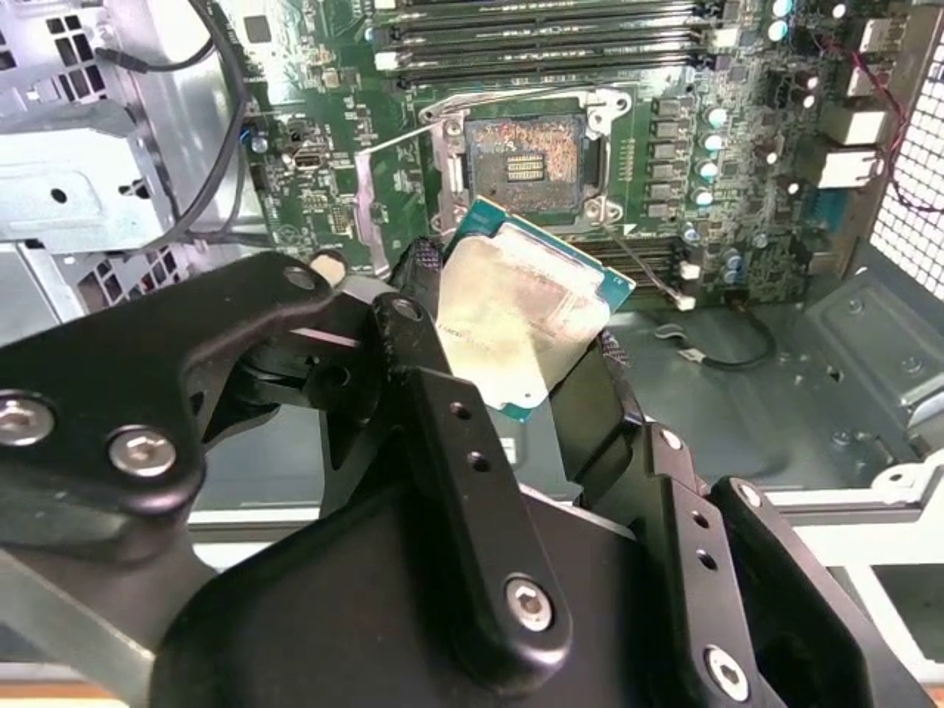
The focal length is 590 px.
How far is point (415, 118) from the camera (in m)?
0.288
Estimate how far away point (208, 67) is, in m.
0.288
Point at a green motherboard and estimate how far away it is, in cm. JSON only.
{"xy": [664, 129], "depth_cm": 28.3}
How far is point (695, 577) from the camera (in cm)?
7.9
